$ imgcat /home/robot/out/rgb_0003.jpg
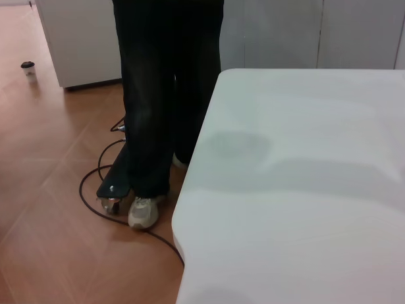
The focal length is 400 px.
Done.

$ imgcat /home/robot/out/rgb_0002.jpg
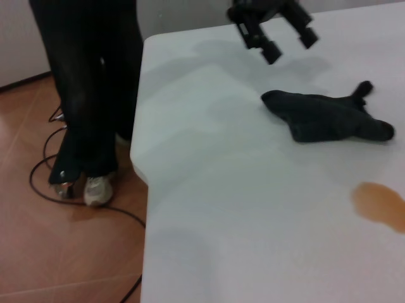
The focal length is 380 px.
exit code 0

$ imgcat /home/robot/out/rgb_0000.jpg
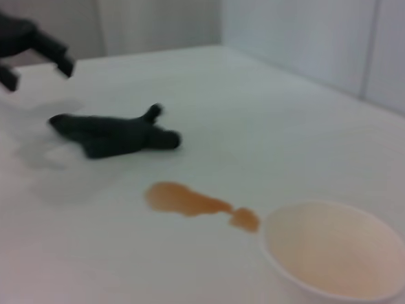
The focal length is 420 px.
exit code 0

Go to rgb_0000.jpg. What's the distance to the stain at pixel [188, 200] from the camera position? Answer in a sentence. I'd say 0.40 m.
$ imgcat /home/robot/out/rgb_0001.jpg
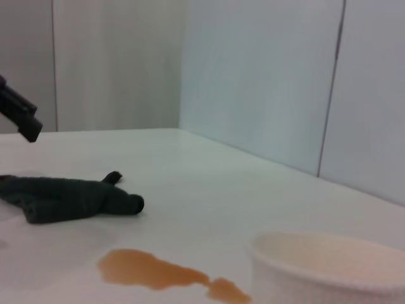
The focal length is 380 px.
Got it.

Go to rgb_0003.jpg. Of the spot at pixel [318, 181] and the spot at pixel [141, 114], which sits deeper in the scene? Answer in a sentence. The spot at pixel [141, 114] is more distant.
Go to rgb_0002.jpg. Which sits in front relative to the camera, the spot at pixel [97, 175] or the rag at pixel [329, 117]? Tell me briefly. Looks like the rag at pixel [329, 117].
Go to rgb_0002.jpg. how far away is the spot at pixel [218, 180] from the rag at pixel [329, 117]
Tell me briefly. Best guess: 0.15 m.
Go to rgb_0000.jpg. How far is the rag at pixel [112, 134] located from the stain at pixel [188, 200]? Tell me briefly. Approximately 0.14 m.
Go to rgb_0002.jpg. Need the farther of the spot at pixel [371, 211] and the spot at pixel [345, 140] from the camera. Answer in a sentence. That would be the spot at pixel [345, 140].
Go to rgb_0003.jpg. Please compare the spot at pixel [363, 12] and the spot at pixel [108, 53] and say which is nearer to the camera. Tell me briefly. The spot at pixel [363, 12], I think.
